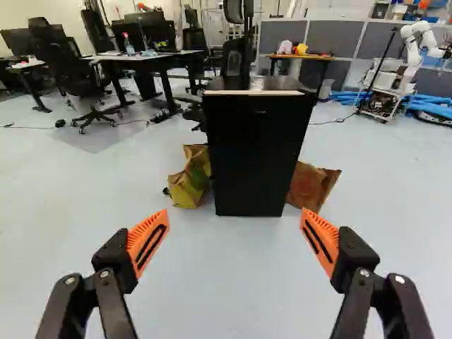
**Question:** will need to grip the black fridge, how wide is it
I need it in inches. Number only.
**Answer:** 17.4

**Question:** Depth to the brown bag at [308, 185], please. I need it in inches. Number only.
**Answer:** 45.1

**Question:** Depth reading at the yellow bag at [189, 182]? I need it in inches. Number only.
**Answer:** 46.1

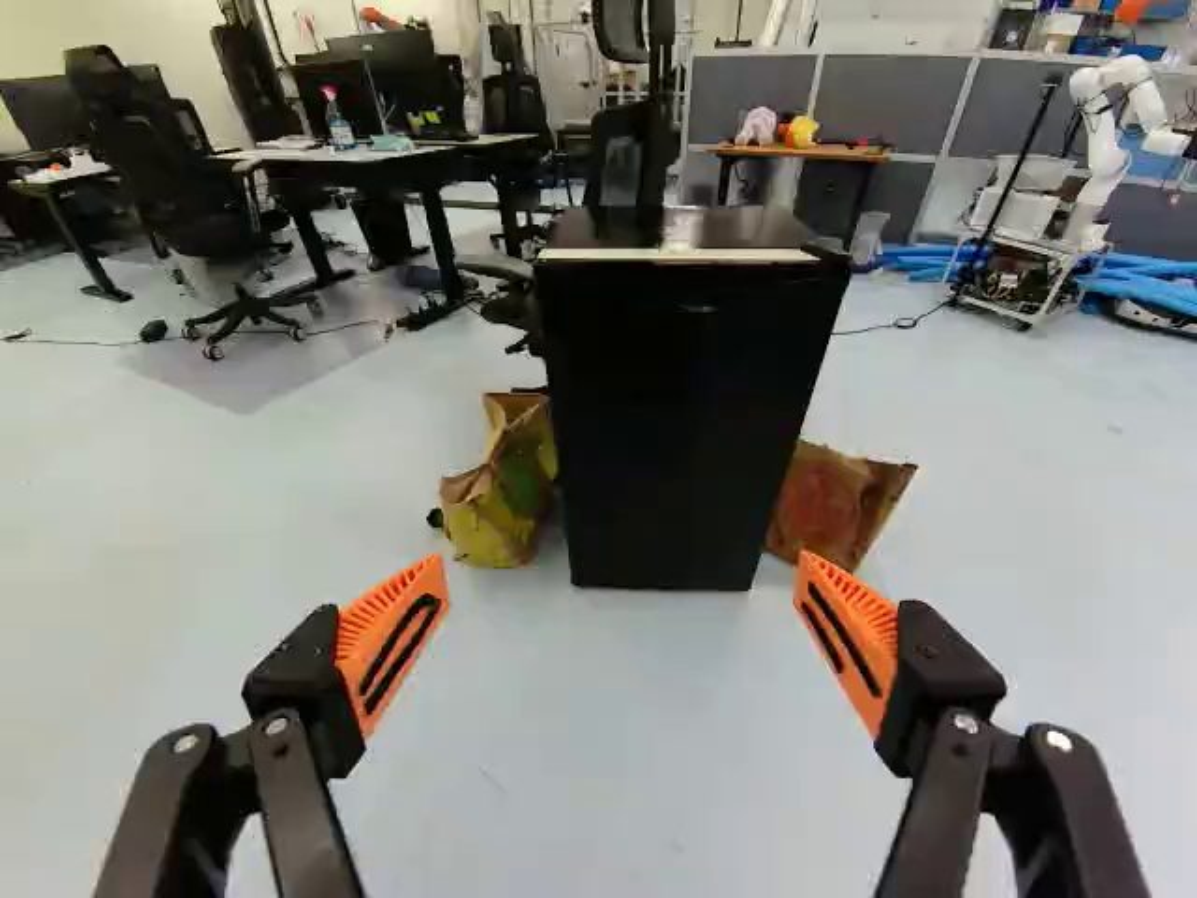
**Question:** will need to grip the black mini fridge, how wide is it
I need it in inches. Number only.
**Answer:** 17.4

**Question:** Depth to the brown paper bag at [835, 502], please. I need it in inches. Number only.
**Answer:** 43.3

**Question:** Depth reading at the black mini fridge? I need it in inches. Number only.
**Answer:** 31.3

